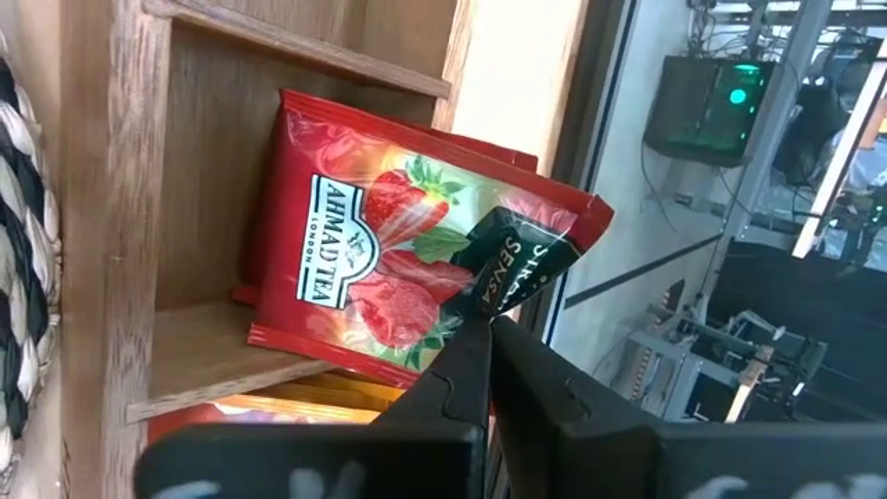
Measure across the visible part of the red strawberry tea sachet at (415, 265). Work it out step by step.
Actual size ≈ 5.9 cm
Edges: (383, 378), (451, 141)
Size in pixels = sqrt((451 - 383)^2 + (378 - 141)^2) = 247 px
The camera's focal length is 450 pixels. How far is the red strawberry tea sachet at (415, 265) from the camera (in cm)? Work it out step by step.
Distance = focal length * actual size / size in pixels = 450 * 5.9 / 247 = 10.7 cm
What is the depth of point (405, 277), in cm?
10.7
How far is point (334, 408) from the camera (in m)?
0.111
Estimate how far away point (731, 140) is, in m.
2.186
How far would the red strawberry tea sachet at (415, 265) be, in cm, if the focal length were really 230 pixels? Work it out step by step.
Distance = focal length * actual size / size in pixels = 230 * 5.9 / 247 = 5.5 cm
